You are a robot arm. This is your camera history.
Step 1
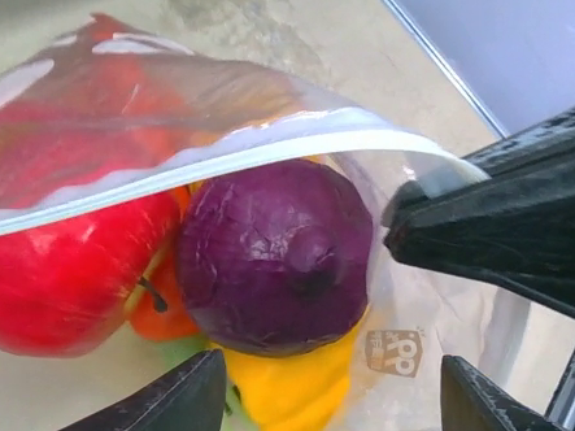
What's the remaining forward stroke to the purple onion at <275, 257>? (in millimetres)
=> 40 millimeters
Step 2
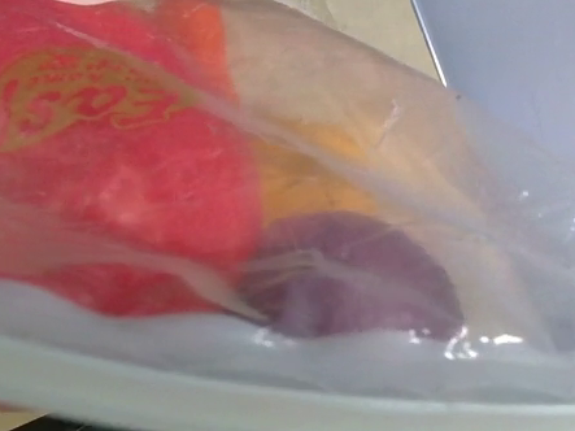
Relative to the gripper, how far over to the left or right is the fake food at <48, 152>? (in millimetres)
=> 91 millimeters to the left
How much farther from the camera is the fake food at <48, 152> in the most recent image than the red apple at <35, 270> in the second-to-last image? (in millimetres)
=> 29 millimeters
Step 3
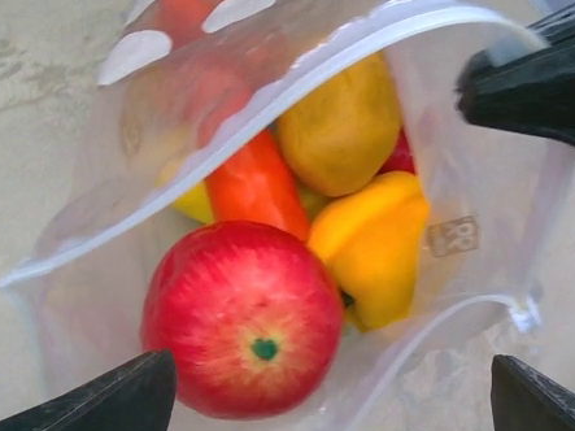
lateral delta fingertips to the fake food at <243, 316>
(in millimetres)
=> 32 millimeters to the left
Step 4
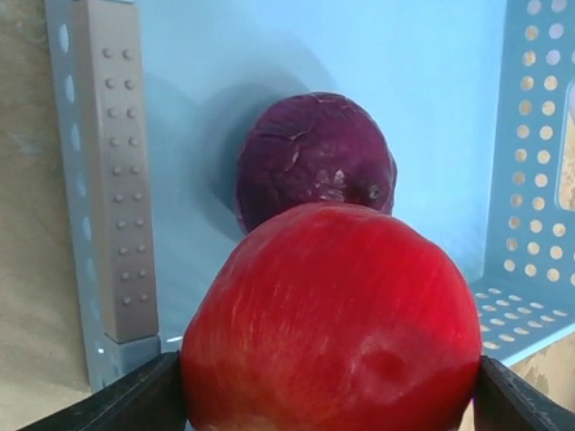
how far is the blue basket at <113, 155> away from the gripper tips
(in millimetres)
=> 74 millimeters
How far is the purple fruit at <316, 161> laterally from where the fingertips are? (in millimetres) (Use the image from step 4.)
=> 9 millimeters to the left
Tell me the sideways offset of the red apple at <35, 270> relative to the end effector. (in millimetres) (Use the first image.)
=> 79 millimeters to the left
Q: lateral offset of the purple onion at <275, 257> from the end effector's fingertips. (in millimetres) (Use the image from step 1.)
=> 19 millimeters to the left
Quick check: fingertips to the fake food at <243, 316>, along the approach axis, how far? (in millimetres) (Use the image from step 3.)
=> 36 millimeters
